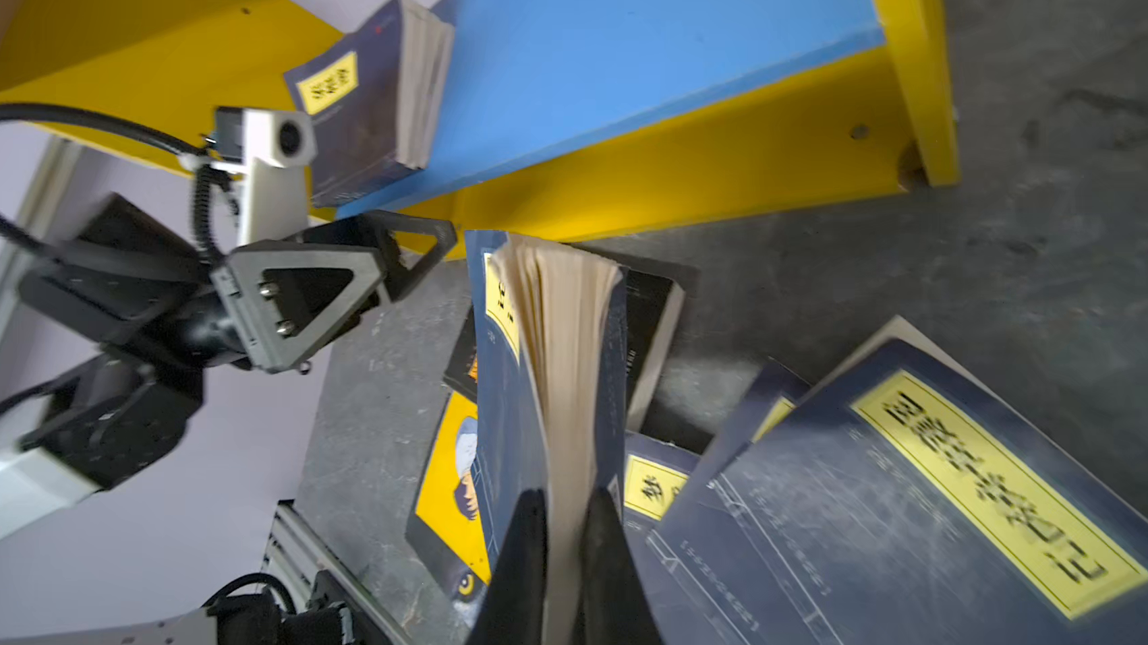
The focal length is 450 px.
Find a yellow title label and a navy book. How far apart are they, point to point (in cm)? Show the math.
Yellow title label: at (1058, 548), depth ≈ 16.9 cm
Navy book: at (945, 548), depth ≈ 18.7 cm
Difference in the image plane ≈ 2.9 cm
Depth difference = 18.7 − 16.9 = 1.8 cm
Straight-line distance = √(difference in the image plane² + depth difference²) = √(2.9² + 1.8²) = 3.4 cm
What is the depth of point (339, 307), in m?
0.241
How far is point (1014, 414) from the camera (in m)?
0.184
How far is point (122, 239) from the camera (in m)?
0.266
